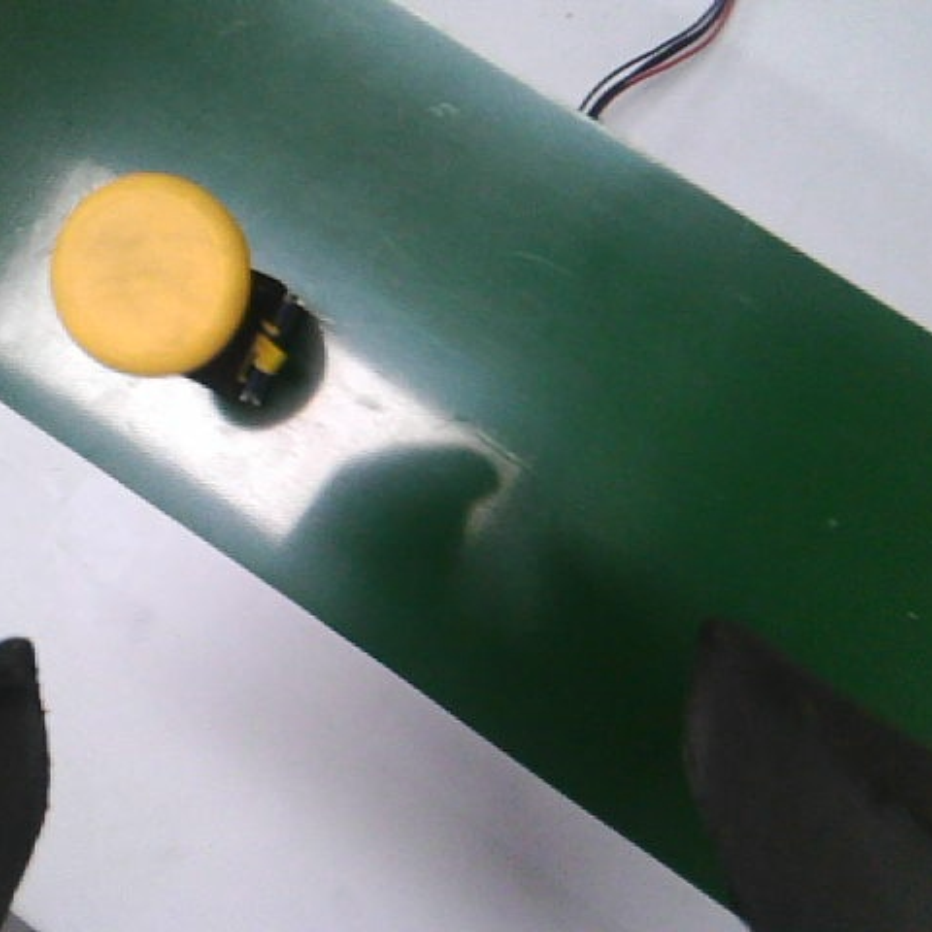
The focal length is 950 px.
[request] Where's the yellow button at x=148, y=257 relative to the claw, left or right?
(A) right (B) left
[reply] (B) left
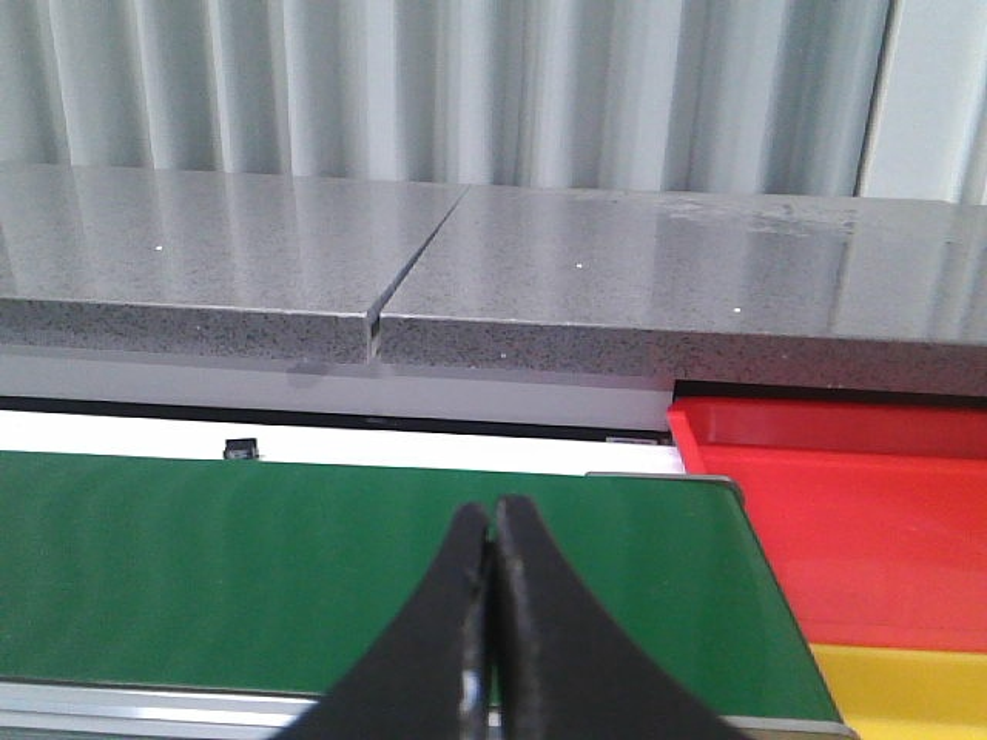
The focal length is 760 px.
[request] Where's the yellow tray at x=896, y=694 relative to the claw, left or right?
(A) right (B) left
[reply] (A) right
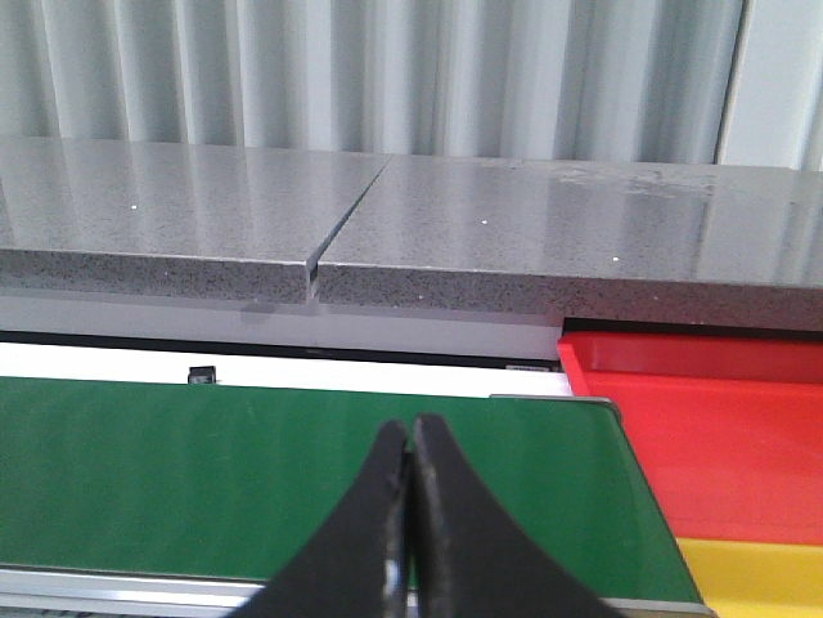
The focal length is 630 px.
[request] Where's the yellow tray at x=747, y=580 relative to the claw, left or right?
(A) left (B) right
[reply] (B) right
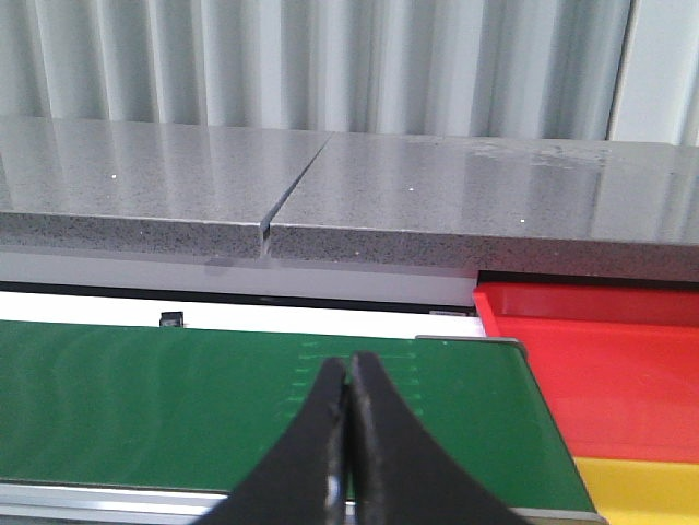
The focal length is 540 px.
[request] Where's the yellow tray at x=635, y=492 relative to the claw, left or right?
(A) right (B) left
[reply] (A) right
